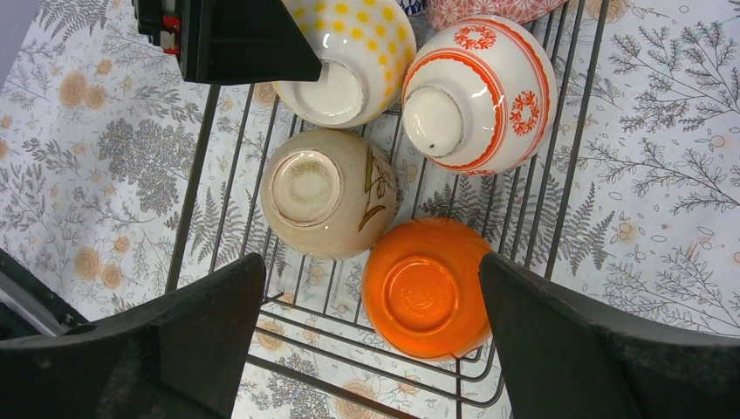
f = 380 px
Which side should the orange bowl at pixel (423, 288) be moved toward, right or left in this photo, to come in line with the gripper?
Left
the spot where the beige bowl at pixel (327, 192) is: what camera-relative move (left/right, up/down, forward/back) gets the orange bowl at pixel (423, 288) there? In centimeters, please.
Left by 6.8 cm / up by 6.7 cm / forward by 1.5 cm
